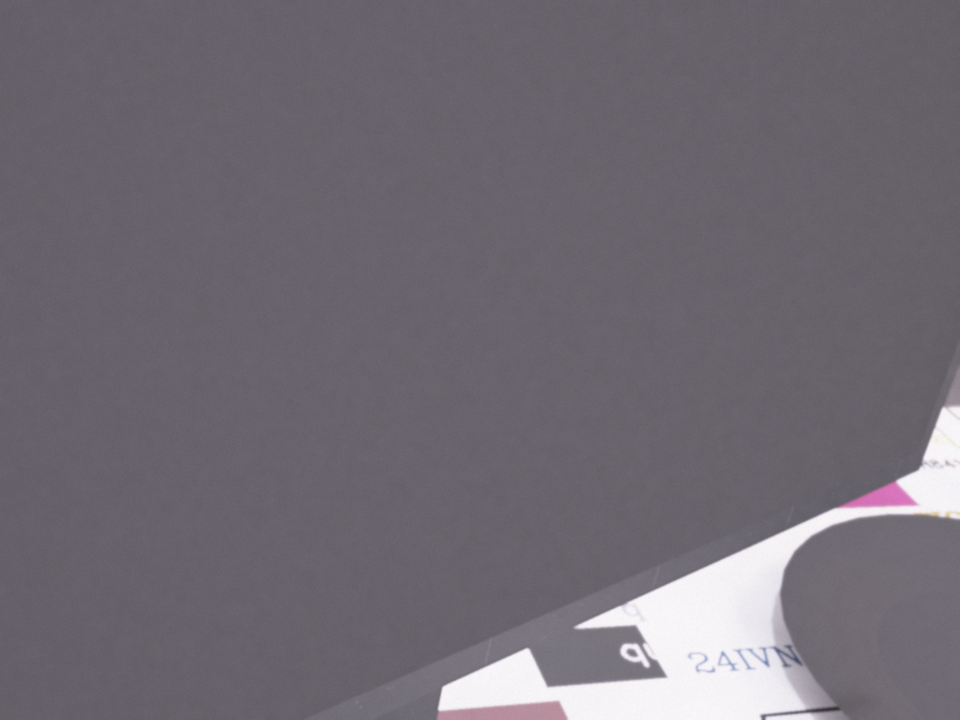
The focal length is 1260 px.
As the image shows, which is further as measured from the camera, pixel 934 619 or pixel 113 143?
pixel 934 619

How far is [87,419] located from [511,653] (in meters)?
0.162

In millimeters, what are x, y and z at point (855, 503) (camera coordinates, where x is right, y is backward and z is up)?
(221, -746, -85)

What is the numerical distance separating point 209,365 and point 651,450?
150mm

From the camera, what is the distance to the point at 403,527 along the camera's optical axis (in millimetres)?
286

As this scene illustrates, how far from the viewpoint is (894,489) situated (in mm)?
769

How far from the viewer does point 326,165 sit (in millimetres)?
225

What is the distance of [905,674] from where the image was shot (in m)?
0.601

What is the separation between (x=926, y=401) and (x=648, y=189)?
0.208m

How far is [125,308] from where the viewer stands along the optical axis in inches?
8.30

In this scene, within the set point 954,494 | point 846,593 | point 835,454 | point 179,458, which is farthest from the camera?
point 954,494

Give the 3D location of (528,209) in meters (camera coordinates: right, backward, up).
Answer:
(0.010, -0.266, 0.032)

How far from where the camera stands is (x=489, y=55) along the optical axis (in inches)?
9.41

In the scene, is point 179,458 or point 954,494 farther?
point 954,494

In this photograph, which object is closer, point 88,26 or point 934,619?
point 88,26

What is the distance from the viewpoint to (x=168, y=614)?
0.249 metres

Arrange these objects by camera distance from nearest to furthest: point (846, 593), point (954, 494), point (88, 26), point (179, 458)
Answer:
point (88, 26)
point (179, 458)
point (846, 593)
point (954, 494)

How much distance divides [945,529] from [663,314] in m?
0.455

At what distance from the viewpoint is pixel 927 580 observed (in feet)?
2.208

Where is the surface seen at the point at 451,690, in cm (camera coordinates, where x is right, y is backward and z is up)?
(-1.2, -54.5, -14.2)

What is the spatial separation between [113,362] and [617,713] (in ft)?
1.274

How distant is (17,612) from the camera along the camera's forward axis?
0.224m
